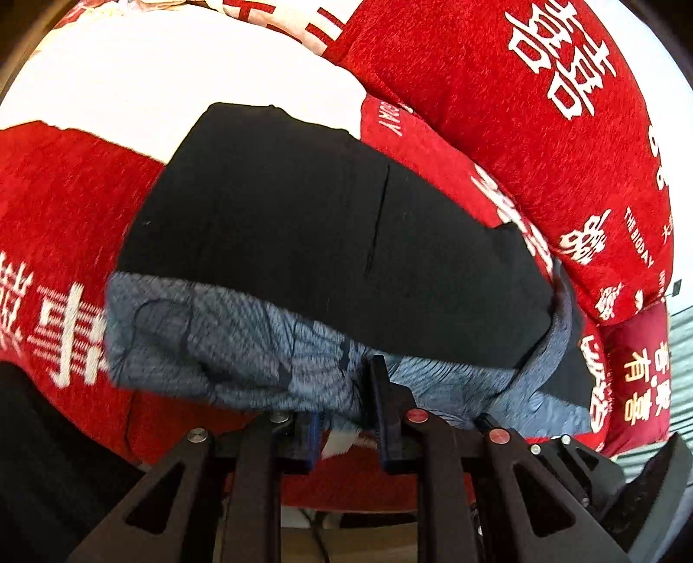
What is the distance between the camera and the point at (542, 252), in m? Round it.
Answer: 0.48 metres
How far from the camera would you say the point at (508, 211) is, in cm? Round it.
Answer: 42 centimetres
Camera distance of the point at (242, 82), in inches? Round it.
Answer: 7 inches
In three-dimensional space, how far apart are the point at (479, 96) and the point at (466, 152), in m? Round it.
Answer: 0.12 metres
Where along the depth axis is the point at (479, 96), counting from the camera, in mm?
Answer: 306 millimetres
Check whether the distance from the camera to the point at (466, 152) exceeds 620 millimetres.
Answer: no
